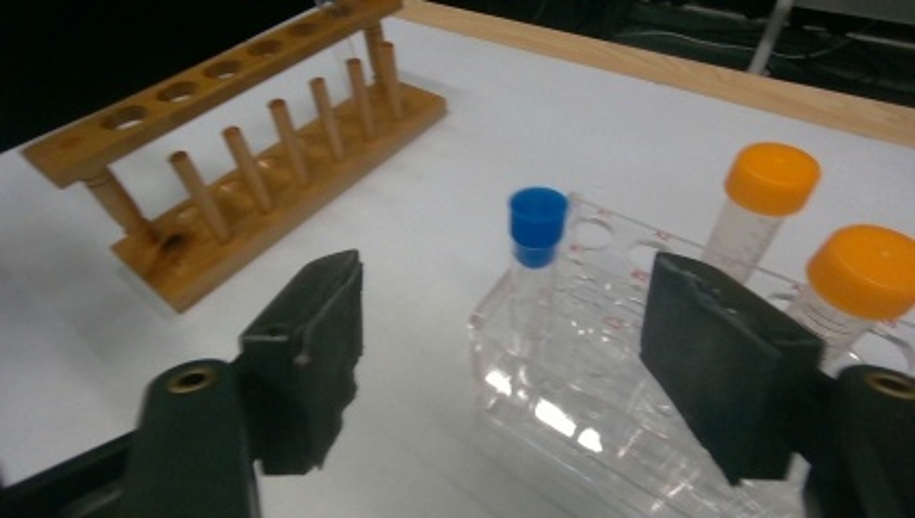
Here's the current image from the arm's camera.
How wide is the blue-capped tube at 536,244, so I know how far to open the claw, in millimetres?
13
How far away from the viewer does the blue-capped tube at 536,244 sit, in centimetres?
13.1
